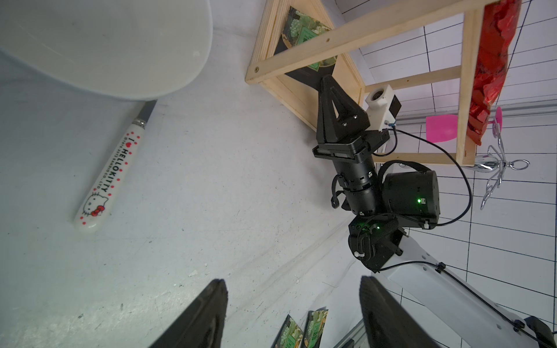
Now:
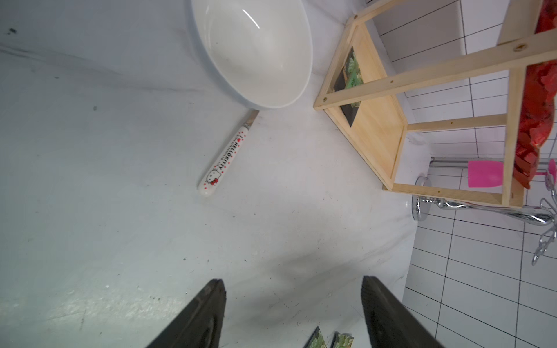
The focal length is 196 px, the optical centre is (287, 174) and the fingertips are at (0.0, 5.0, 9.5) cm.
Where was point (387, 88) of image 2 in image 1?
[324, 49]
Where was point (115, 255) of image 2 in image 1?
out of view
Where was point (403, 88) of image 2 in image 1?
[343, 48]
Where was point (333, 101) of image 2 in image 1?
[266, 71]
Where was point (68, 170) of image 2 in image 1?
out of view
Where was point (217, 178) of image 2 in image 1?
[103, 205]
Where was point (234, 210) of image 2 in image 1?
[148, 234]
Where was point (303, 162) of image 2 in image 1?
[242, 152]
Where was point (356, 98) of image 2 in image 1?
[291, 65]
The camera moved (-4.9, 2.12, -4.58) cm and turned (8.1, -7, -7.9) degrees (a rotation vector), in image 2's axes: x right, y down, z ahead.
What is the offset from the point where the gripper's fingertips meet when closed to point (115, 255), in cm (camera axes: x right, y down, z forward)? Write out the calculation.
In image 1: out of view, so can't triangulate
Depth ≈ 16.0 cm
Right of the camera ≈ -14.1 cm
Down from the camera ≈ 6.2 cm
Offset = (right, down, depth) - fingertips = (-14.1, 6.2, 16.0) - (0.0, 5.0, 9.5) = (-14.1, 1.2, 6.5) cm
Between the fingers? no
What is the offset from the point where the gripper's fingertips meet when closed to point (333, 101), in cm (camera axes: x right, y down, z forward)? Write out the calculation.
In image 1: (266, 71)
Lens distortion: small
With the camera's turn undone = (266, 71) rotated by (-8.1, 7, 7.9) degrees = (302, 104)
Parallax in x = 302 - 333 = -31 px
Pixels from centre = 302 - 287 = 15 px
Depth = (focal length × move right - pixels from centre × move ahead) / parallax = (196 × (-4.9) - 15 × (-4.58)) / (-31) = (-960.4 - (-68.7)) / (-31) = -891.7 / (-31) = 28.8 cm
Right of the camera ≈ 6.7 cm
Down from the camera ≈ -10.1 cm
Offset = (right, down, depth) - fingertips = (6.7, -10.1, 28.8) - (0.0, 5.0, 9.5) = (6.7, -15.1, 19.3) cm
Between the fingers? no
